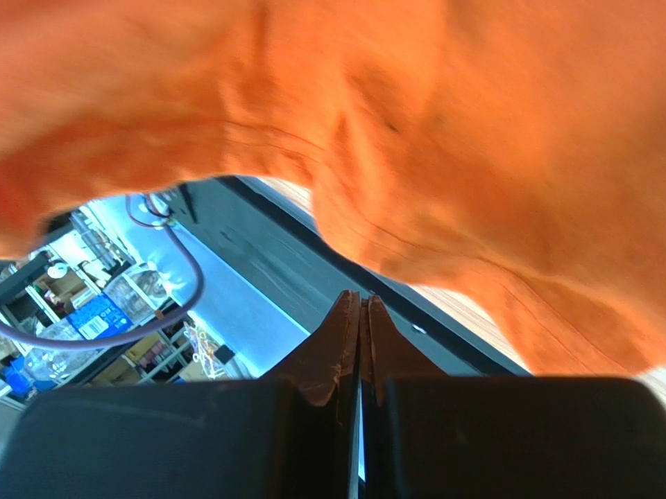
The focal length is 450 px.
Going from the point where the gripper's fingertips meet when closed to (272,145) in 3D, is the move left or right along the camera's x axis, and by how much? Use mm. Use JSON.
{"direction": "left", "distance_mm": 32}

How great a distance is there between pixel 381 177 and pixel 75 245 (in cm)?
136.1

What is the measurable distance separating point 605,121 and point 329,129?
0.09 meters

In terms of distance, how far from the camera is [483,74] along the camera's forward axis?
106 millimetres

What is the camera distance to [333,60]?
5.18 inches

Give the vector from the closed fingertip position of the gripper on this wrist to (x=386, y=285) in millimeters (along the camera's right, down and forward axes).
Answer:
(18, 2, 83)

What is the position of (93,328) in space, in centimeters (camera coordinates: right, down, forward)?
(-37.1, 12.2, 71.8)

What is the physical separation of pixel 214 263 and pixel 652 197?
0.39 metres

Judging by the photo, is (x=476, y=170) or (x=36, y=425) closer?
(x=36, y=425)

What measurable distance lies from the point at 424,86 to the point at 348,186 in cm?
4.2

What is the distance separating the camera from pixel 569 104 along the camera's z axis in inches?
3.78

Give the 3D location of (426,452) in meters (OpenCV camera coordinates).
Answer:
(0.006, 0.014, 0.030)

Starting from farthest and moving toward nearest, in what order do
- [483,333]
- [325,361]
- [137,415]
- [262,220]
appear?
[262,220] → [483,333] → [325,361] → [137,415]

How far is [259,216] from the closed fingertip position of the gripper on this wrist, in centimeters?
14.8

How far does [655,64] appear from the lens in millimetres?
80

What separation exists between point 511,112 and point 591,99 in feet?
0.06

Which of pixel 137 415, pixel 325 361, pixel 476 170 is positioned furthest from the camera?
pixel 476 170

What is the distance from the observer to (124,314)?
0.74 m

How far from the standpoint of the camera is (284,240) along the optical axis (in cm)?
27.7

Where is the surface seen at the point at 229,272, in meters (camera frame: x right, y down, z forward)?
(-0.092, 0.020, 0.412)

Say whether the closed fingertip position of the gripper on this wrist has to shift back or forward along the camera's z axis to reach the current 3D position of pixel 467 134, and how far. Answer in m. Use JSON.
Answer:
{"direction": "back", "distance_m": 0.030}

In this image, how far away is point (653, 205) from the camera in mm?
96

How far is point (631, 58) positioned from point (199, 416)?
9.7cm

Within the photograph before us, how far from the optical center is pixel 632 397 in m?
0.03

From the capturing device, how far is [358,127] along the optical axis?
137mm

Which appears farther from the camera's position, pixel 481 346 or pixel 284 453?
pixel 481 346

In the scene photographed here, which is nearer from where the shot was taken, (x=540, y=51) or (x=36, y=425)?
(x=36, y=425)
